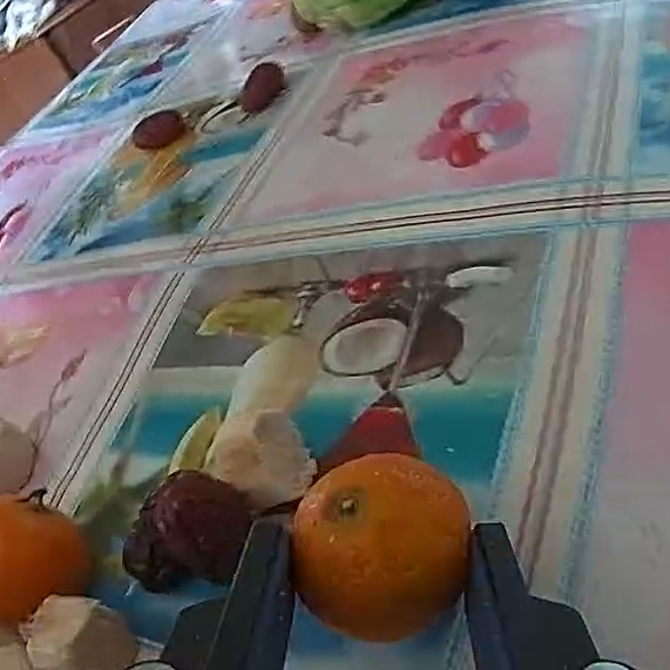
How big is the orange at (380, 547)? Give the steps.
Physical size ≈ 3.1 cm
Edge pixels: (380, 453), (380, 641)
Apparent size = 641 - 453 = 188 px
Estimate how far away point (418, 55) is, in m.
0.299
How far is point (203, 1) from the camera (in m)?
0.532
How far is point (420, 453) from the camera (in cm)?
15.9
